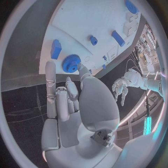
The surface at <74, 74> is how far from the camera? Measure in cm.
It's roughly 22.7cm from the lens.

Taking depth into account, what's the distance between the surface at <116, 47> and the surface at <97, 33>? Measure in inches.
Somewhere around 6.5in.

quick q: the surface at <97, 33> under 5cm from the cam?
No.

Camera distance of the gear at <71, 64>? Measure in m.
Its depth is about 0.121m.

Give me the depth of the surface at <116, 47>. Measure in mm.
Its depth is about 163mm.

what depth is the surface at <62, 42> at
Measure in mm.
I'd say 77mm.

